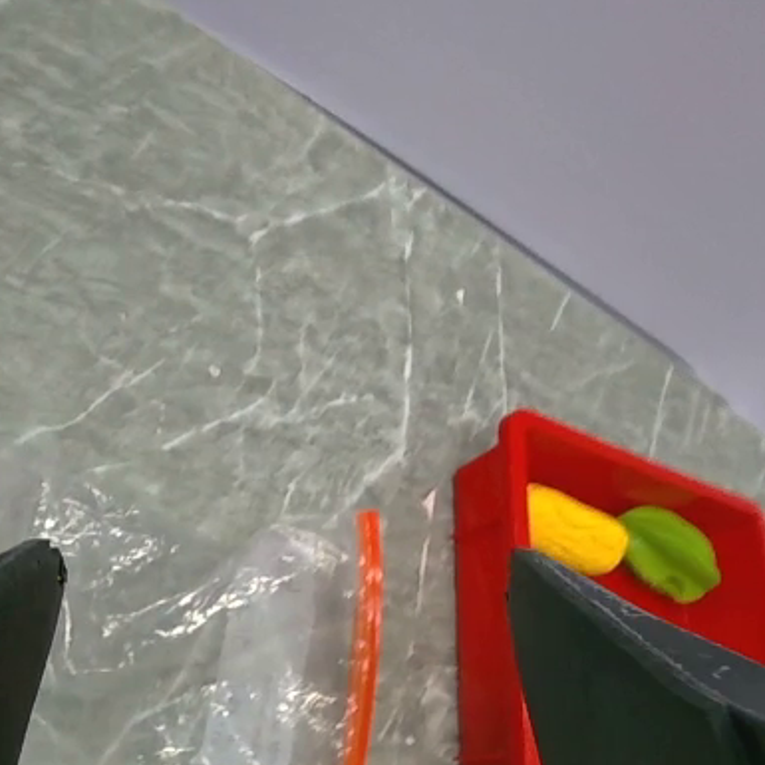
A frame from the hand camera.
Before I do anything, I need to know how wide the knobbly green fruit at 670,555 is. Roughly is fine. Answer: Approximately 2in.
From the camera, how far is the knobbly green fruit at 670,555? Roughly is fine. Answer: Approximately 24in.
